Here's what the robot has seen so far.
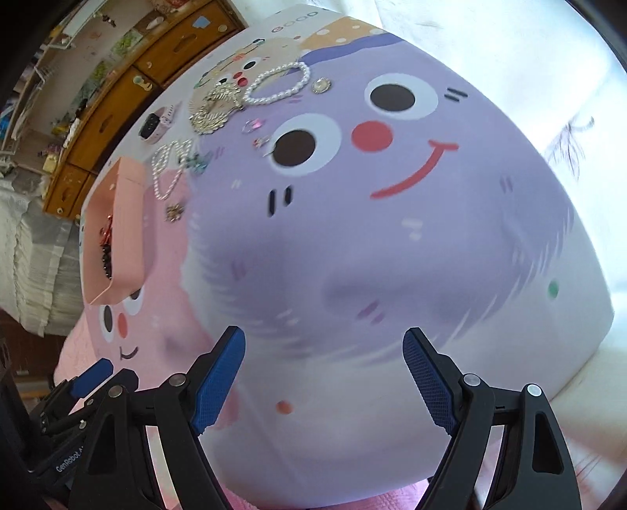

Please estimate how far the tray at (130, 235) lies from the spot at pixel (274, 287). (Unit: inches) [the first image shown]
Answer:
Approximately 8.0 inches
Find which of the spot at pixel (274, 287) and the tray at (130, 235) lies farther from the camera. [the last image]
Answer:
The tray at (130, 235)
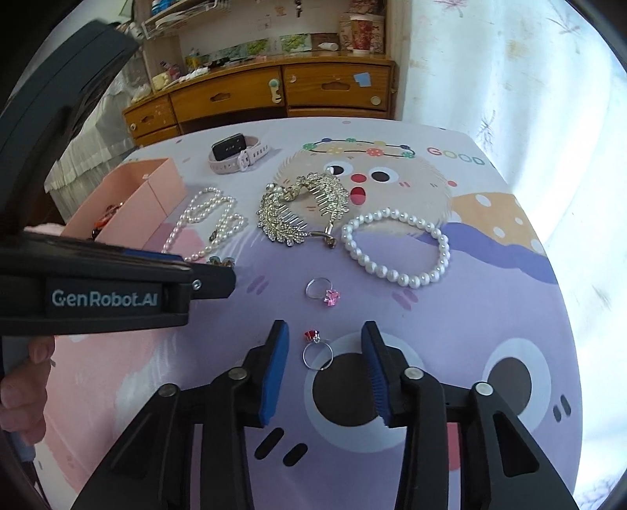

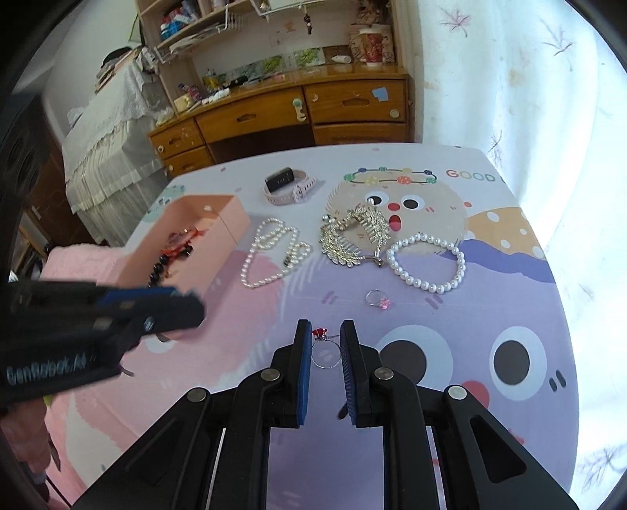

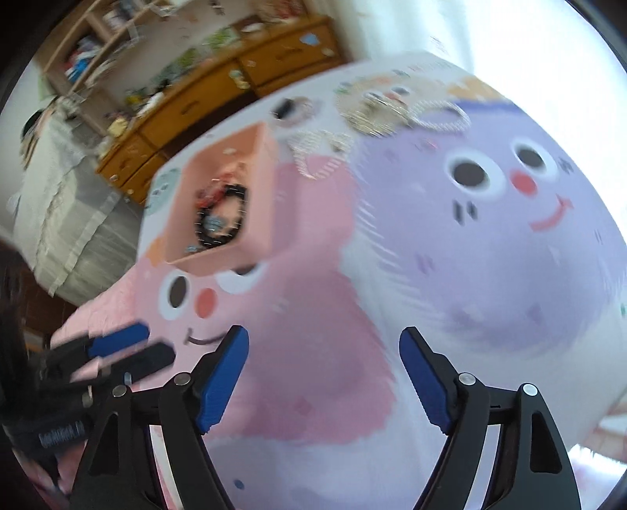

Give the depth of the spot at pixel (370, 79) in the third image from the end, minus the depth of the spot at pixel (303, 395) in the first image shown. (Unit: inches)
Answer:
15.3 inches
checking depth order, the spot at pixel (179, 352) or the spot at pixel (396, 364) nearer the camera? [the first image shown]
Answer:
The spot at pixel (396, 364)
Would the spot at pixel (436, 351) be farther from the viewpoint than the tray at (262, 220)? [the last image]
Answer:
No
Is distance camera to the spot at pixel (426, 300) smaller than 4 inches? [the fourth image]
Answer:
No
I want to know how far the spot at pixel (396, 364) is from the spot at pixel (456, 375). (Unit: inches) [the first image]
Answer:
Approximately 3.4 inches
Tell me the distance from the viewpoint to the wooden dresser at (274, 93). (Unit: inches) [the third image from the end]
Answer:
Approximately 25.1 inches
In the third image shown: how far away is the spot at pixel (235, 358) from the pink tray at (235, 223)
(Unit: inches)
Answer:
Approximately 6.1 inches
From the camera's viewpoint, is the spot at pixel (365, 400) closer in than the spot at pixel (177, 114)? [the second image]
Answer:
Yes
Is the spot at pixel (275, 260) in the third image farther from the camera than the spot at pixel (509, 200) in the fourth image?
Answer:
Yes
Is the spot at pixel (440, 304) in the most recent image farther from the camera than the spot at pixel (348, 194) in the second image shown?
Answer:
No
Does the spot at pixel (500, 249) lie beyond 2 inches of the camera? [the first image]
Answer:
Yes
